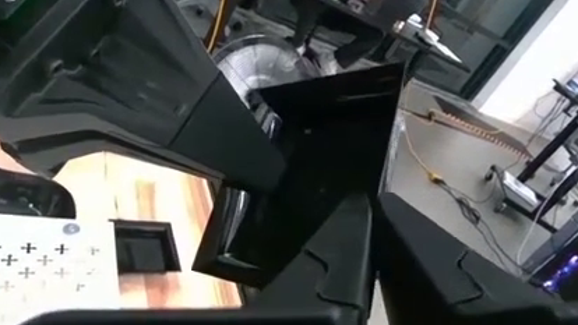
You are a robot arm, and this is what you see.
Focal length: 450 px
Q1. Range to the surface at (391,257)? Use cm. Tell me briefly.
A1. The surface at (391,257) is at a depth of 8.5 cm.

Q2. How far back from the lens is the surface at (397,189)? Use cm. Tell me briefly.
A2. The camera is separated from the surface at (397,189) by 282.7 cm.

Q3. Looking at this photo, would you say the surface at (553,149) is nearer to the camera than the surface at (232,113)? Yes or no?
A3. No.

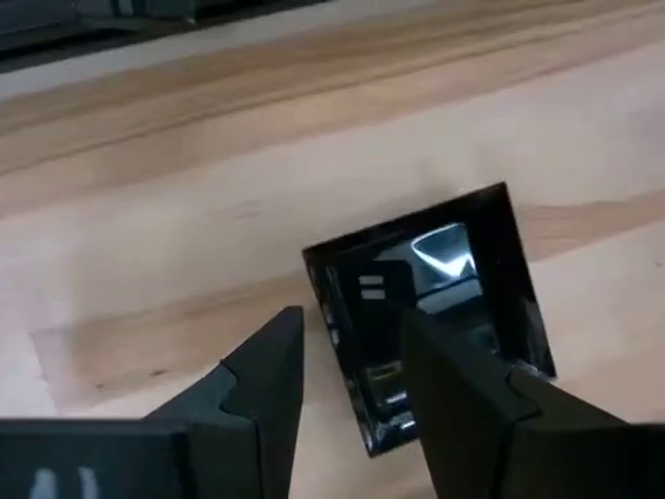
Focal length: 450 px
Q4. Range to the surface at (298,39)? Use cm. Tell me briefly.
A4. The surface at (298,39) is at a depth of 12.1 cm.

Q5. How far back from the lens is the surface at (219,130)? Use cm. Tell me briefly.
A5. The camera is separated from the surface at (219,130) by 11.8 cm.

Q6. Looking at this photo, would you say the surface at (646,176) is nearer to the camera than the surface at (164,49)? Yes or no?
A6. No.

